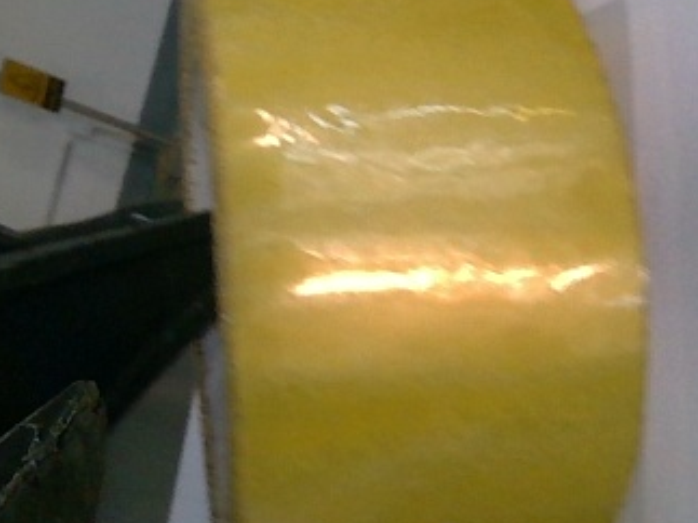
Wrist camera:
- Please find the distance between the tape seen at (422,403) and the gripper's fingertips. Answer in millimetres. Leave out the unit.
= 4
